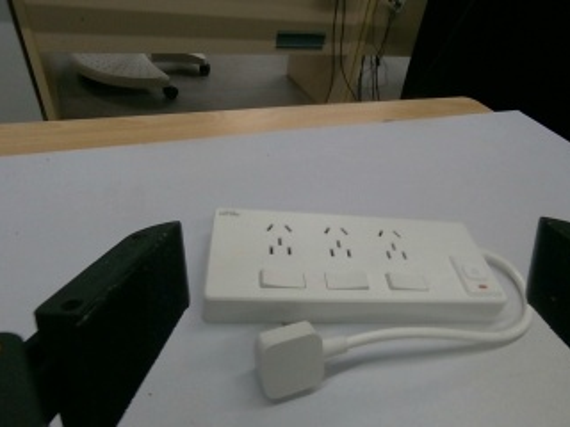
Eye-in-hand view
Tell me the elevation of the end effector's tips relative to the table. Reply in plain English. I'd estimate 144mm.
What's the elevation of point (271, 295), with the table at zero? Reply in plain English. Its height is 23mm.
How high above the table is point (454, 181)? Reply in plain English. Its height is 0mm.
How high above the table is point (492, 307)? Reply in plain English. It's 17mm up.
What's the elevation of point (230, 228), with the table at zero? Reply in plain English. It's 24mm up.
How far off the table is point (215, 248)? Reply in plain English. Its height is 24mm.
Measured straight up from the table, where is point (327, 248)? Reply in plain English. Its height is 24mm.
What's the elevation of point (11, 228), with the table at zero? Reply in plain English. Its height is 0mm.
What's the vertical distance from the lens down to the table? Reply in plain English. The camera is at 217mm.
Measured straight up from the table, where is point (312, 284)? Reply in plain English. Its height is 24mm.
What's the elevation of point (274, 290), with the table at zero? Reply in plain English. Its height is 23mm.
